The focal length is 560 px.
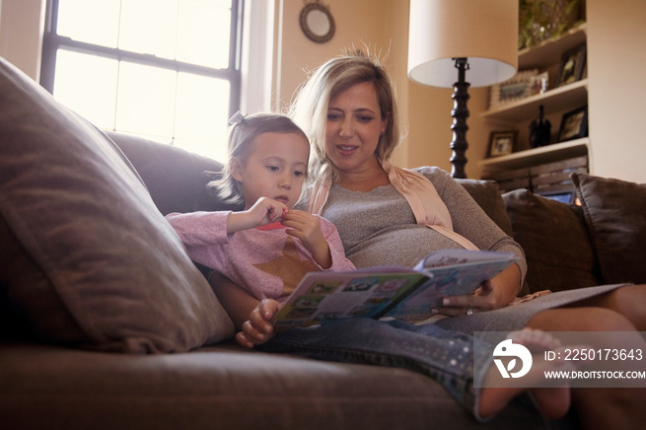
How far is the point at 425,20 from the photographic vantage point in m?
2.42

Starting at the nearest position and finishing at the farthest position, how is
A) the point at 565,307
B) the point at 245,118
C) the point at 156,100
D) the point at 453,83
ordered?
the point at 565,307, the point at 245,118, the point at 453,83, the point at 156,100

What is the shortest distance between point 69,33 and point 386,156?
2.42 m

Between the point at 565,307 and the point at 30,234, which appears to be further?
the point at 565,307

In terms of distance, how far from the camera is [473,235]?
4.88 ft

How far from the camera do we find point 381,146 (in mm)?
1725

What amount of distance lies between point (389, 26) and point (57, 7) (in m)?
2.18

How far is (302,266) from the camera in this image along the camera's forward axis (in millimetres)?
1222

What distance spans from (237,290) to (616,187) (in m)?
1.50

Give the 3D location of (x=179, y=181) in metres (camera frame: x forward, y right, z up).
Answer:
(1.37, -0.35, 0.08)

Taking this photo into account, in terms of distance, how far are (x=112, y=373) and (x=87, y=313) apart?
0.11 m

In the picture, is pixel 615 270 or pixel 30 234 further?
pixel 615 270

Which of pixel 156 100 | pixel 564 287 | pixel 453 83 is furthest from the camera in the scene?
pixel 156 100

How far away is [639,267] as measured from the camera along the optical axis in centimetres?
187

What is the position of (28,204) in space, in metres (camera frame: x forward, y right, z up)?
(0.69, -0.37, 0.01)

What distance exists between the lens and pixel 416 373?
0.80m

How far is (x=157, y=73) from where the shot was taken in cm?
351

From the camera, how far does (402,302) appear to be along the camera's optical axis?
0.94 metres

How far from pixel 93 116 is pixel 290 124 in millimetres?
2391

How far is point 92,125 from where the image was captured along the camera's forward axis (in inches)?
43.0

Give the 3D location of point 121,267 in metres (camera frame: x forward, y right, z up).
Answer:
(0.71, -0.26, -0.07)

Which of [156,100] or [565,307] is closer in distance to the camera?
[565,307]

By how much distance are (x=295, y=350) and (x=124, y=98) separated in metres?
2.87
